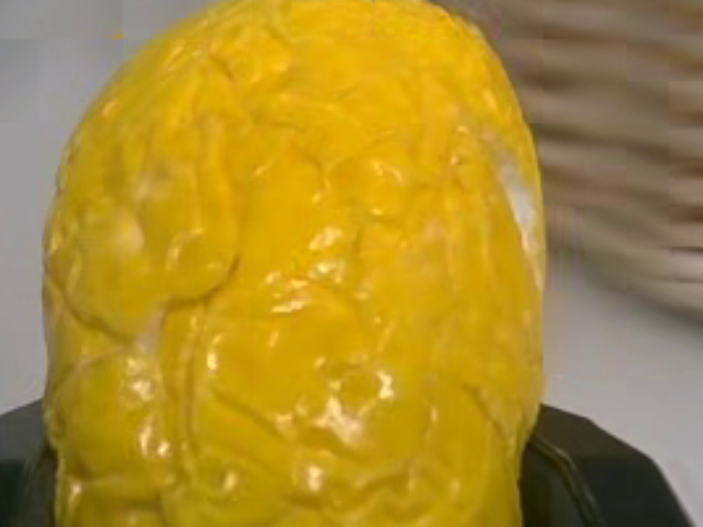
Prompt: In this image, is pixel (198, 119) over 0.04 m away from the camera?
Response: Yes.

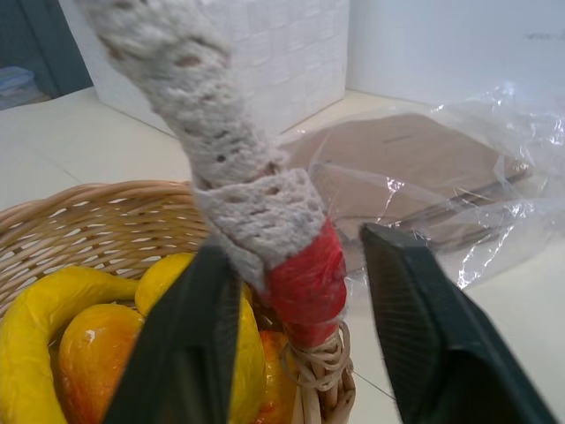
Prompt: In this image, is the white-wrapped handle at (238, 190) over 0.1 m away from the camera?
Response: No.

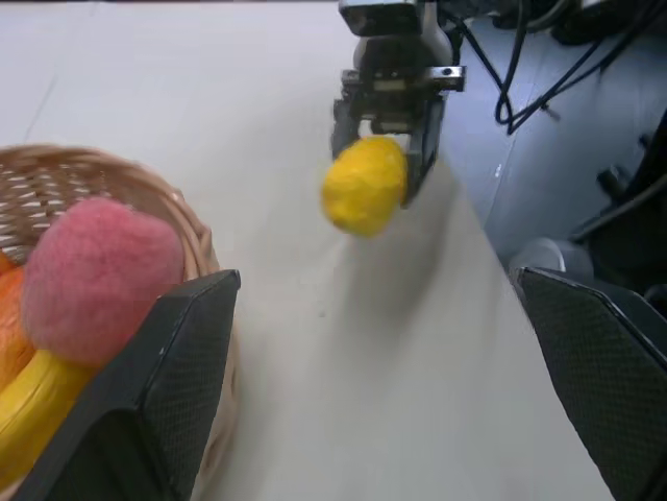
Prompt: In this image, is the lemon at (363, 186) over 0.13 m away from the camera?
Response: Yes.

